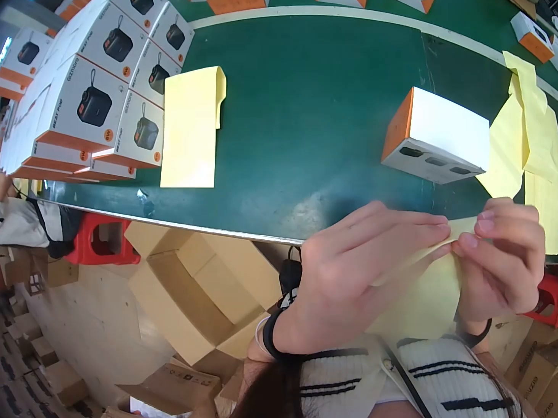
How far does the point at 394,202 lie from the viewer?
0.951ft

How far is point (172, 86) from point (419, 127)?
368mm

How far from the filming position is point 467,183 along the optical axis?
265 millimetres

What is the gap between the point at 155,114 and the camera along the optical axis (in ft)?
1.058

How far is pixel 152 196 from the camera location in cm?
36.4

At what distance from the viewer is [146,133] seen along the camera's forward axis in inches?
12.25

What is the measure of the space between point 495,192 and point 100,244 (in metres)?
1.918

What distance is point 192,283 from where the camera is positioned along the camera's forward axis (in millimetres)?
1150

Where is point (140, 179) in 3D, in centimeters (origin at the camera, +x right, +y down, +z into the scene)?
(-25.3, -5.5, 37.1)

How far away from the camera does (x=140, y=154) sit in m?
0.303

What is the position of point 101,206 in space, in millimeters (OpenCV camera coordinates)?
(-383, -10, 398)

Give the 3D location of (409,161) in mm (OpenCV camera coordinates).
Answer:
(174, -65, 275)

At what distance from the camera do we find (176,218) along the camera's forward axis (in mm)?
353

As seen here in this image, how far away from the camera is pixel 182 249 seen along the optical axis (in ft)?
3.845

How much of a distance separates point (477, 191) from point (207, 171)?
41.1 cm
